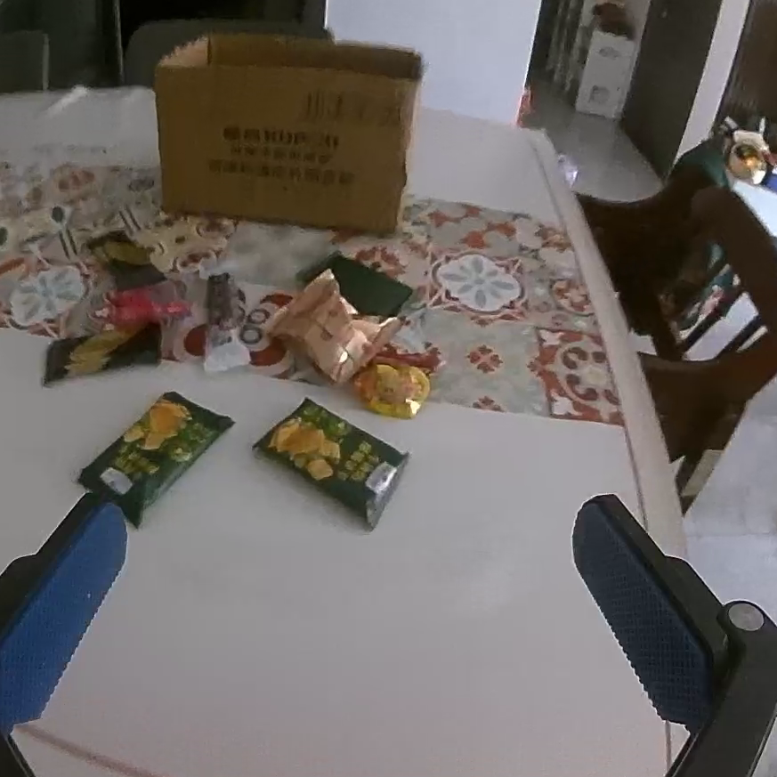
viewer distance to the dark green packet at pixel (353,467) (centimeters) = 30.7
approx. length of the dark green packet at pixel (353,467) (centimeters) = 7.7
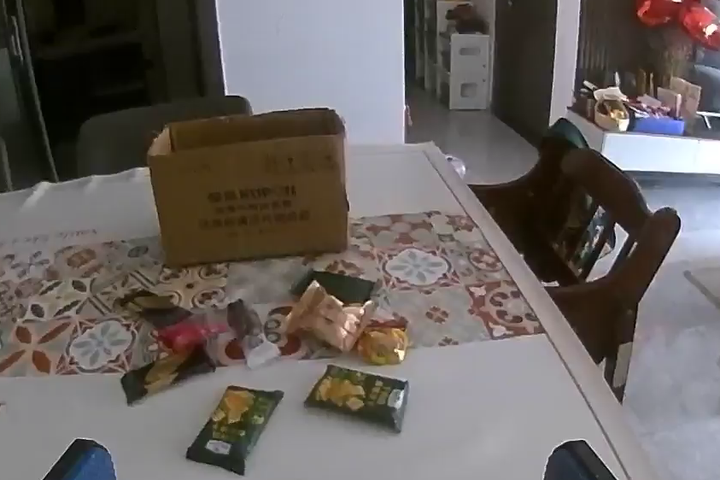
viewer distance to the cardboard box at pixel (243,187) (centimeters) = 59.3
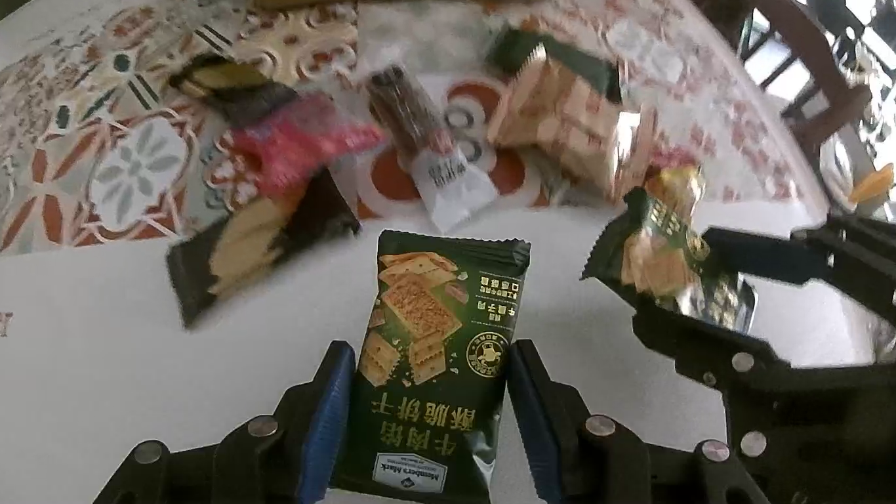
viewer distance to the dark cracker packet at pixel (265,233) (centimeters) = 16.0
